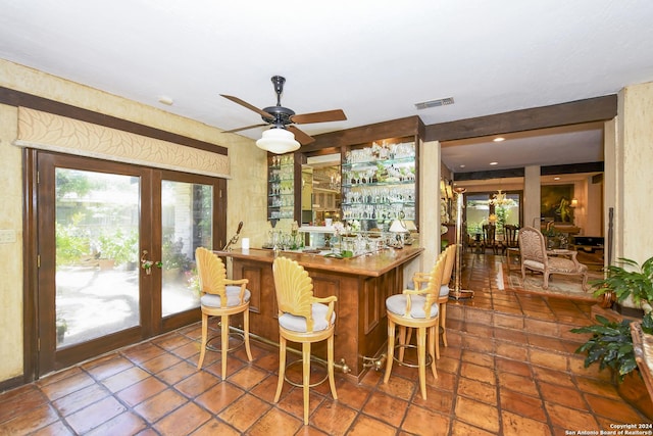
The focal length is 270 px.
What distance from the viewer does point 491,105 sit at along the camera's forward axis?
3195 mm

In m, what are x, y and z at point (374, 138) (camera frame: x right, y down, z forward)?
(0.69, -1.13, 3.81)

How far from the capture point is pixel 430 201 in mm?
3855

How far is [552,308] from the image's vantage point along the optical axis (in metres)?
3.43

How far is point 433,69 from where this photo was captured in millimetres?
2422

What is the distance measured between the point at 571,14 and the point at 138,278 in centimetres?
462

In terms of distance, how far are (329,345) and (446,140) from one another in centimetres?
317

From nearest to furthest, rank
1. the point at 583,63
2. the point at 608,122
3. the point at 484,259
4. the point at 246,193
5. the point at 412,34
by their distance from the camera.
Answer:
1. the point at 412,34
2. the point at 583,63
3. the point at 608,122
4. the point at 246,193
5. the point at 484,259

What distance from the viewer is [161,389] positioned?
229 cm

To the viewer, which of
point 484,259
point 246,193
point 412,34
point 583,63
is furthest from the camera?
point 484,259

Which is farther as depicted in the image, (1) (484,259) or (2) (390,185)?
(1) (484,259)

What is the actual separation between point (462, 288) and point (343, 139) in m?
3.08

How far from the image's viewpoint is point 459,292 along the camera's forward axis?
397cm

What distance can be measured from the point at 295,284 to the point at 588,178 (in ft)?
37.4

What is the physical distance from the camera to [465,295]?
12.9 feet

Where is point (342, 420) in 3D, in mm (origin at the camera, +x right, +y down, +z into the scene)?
(114, 1462, 1939)

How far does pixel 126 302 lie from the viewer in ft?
10.4

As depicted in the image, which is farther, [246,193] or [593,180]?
[593,180]

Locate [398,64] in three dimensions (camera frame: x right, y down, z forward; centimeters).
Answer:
(63, -134, 234)

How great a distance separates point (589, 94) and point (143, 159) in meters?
5.03

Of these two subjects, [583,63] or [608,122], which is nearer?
[583,63]

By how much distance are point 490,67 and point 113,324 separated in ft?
15.4

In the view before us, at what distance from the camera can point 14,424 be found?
193cm
